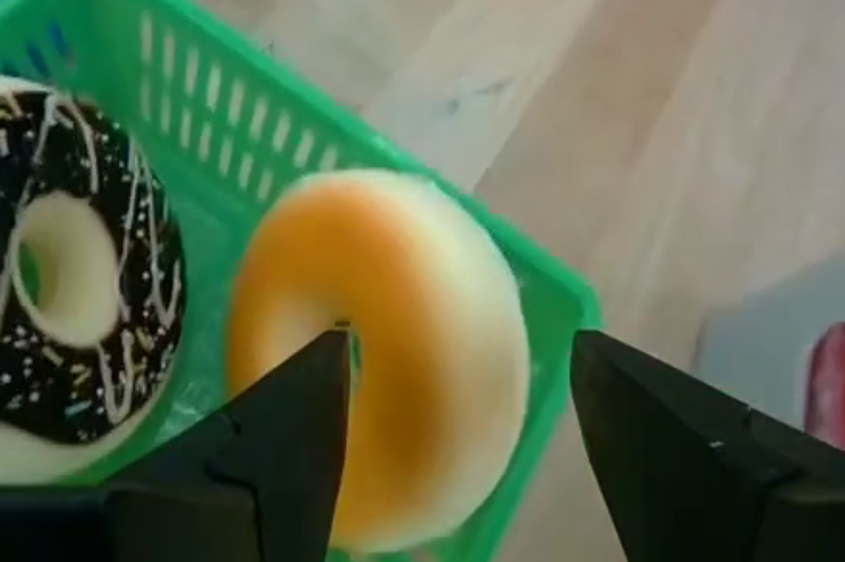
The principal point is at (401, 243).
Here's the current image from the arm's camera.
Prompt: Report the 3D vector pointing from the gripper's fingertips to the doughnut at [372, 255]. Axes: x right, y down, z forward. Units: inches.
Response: (-0.6, -0.7, 0.3)

